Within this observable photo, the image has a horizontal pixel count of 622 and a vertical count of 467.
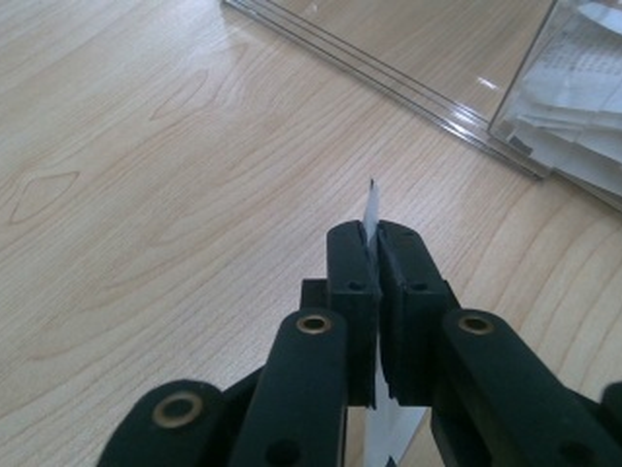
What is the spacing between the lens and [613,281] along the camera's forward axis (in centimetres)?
14.9

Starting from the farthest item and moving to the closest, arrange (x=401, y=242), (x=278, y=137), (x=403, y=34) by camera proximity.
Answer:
(x=403, y=34)
(x=278, y=137)
(x=401, y=242)

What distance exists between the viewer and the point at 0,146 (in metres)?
0.183

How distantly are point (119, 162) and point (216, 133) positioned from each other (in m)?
0.042

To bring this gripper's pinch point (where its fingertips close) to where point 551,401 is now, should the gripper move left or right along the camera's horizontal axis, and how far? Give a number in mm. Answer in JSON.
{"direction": "right", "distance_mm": 17}

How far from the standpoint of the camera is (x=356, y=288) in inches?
3.27

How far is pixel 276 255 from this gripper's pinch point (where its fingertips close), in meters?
0.051

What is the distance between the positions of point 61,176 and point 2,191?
23 mm

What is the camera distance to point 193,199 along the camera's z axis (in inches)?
6.65

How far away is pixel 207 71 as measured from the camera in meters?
0.201

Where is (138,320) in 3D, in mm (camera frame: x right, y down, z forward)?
(-59, 30, 147)

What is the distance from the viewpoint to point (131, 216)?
166 millimetres

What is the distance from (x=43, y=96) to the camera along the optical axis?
196mm

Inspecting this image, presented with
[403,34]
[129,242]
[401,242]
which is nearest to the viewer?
[401,242]

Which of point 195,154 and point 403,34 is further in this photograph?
point 403,34

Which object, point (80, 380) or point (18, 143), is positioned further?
point (18, 143)

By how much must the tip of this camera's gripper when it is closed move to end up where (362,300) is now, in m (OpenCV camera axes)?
(-0.004, 0.005, -0.033)

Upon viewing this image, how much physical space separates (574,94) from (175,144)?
0.502ft

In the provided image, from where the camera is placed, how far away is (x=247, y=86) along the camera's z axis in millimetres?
196

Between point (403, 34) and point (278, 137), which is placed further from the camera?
point (403, 34)

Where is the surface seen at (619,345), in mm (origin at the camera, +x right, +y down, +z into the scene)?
(105, 38, 139)

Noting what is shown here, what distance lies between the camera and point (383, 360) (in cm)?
8.7

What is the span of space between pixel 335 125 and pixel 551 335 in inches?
4.62

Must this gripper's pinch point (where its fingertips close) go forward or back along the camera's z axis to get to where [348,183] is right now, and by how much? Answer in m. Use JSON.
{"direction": "forward", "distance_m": 0.057}

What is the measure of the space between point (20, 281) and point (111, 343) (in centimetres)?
4.4

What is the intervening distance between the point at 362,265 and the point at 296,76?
13.6 centimetres

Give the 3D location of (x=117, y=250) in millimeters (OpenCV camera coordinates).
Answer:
(-72, 6, 160)
